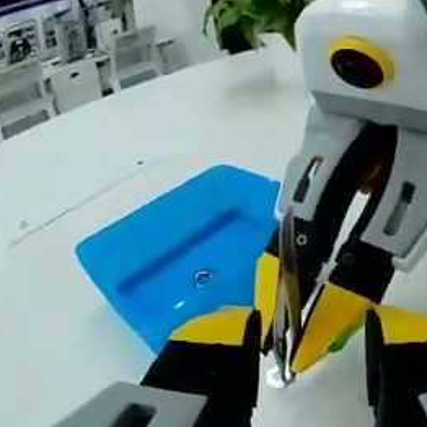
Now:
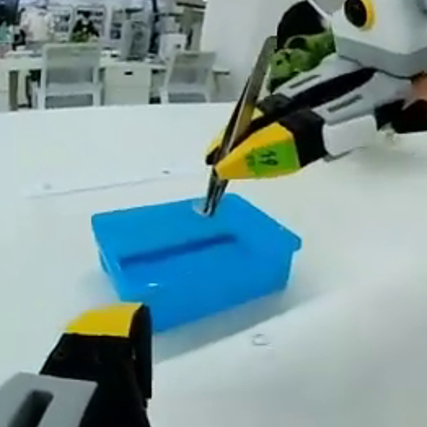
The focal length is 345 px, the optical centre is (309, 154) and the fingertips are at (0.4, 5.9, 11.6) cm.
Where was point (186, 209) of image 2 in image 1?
[177, 199]
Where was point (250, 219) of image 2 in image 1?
[245, 186]
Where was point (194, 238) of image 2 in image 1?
[194, 230]
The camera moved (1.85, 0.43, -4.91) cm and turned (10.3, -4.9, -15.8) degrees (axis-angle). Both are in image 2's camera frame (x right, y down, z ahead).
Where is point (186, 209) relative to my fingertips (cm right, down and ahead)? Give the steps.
Match in image 1: (177, 199)
Lens distortion: too large to triangulate
Estimated depth: about 34.0 cm
Right of the camera: about -12.8 cm
Down from the camera: about 5.8 cm
Offset = (right, down, depth) - fingertips = (-12.8, 5.8, 34.0) - (0.4, 5.9, 11.6) = (-13.2, -0.1, 22.4) cm
Between the fingers? no
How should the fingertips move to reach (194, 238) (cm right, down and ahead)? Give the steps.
Match in image 1: (194, 230)
Lens distortion: too large to triangulate
Estimated depth: about 35.0 cm
Right of the camera: about -12.4 cm
Down from the camera: about 9.2 cm
Offset = (right, down, depth) - fingertips = (-12.4, 9.2, 35.0) - (0.4, 5.9, 11.6) = (-12.8, 3.3, 23.4) cm
Between the fingers? no
